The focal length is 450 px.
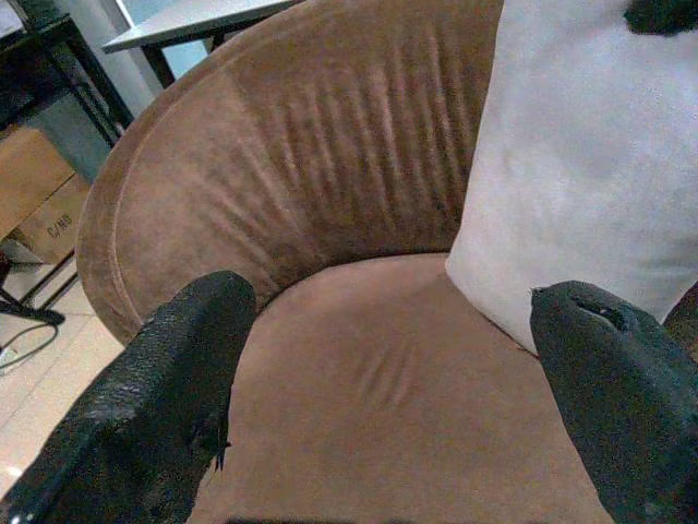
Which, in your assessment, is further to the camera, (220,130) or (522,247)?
(220,130)

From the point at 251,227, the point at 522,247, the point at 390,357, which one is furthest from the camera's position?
the point at 251,227

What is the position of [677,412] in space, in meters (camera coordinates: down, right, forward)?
(0.021, 0.045, 0.061)

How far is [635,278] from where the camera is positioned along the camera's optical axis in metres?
0.367

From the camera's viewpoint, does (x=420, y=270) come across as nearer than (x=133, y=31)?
Yes

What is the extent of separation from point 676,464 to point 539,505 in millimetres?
419

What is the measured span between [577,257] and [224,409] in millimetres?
381

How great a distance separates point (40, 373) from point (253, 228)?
1089 millimetres

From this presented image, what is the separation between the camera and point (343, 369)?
563 mm

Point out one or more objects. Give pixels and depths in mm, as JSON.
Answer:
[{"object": "pillow", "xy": [578, 164], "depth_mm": 358}]

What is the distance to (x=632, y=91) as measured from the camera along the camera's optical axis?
1.009ft

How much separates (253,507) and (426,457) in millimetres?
195

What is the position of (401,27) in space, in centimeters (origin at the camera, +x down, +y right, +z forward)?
(-30.9, 6.3, 58.1)

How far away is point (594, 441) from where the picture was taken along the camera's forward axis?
79 millimetres

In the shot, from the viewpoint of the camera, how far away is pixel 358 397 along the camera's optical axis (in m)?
0.526

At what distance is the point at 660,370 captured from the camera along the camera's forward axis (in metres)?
0.066

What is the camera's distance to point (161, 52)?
2.943 ft

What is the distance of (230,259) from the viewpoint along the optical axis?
2.151 feet
